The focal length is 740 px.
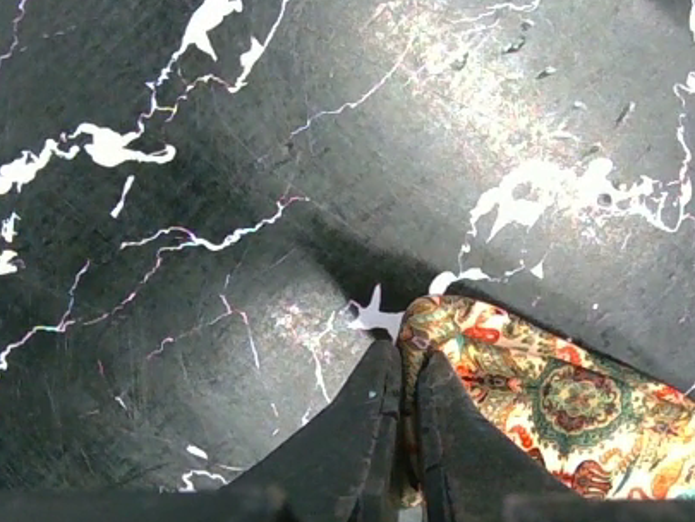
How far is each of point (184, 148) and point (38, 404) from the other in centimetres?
7.9

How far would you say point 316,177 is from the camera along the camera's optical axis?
0.635ft

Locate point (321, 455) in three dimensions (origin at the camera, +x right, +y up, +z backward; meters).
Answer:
(-0.003, -0.024, -0.090)

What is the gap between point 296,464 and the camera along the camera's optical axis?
0.286ft

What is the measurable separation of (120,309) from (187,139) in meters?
0.048

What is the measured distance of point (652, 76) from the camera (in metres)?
0.195

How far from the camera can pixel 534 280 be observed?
0.684 ft

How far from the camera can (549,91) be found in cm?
19.3

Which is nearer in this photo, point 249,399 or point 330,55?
point 330,55

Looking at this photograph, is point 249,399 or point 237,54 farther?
point 249,399

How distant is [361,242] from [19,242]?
0.277 feet

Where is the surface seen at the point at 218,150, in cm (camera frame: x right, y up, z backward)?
(-3.1, 2.7, -18.9)

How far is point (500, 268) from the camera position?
0.206m

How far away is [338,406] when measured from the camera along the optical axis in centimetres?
10.9

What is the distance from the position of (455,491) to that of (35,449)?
6.42 inches

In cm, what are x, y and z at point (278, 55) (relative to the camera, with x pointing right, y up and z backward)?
(-1.6, 5.0, -18.4)

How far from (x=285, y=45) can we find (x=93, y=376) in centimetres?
10.0

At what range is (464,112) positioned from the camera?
0.192 m

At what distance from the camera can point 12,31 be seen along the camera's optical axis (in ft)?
0.579

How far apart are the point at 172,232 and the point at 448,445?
0.120 meters

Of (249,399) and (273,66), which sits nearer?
(273,66)
